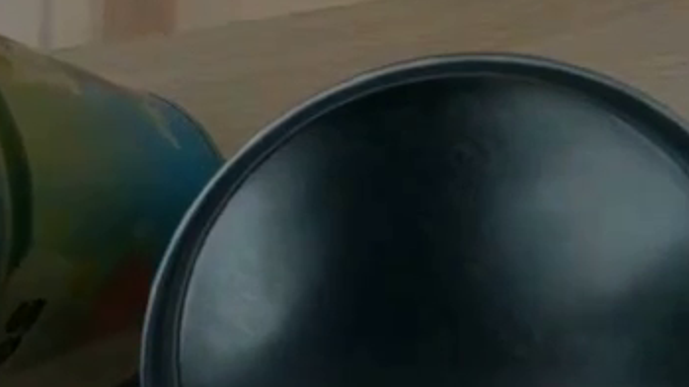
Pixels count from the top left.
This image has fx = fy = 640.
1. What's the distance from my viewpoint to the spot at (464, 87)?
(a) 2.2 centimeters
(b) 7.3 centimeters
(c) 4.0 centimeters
(b)
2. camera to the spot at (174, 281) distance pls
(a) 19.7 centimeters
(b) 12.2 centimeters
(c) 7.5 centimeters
(c)
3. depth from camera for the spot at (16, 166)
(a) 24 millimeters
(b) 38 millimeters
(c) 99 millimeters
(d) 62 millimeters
(c)
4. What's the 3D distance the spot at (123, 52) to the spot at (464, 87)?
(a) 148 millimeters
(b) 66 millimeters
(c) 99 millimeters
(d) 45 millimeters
(a)
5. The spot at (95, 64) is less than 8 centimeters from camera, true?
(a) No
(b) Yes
(a)
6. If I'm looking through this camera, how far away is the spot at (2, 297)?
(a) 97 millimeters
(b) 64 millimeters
(a)
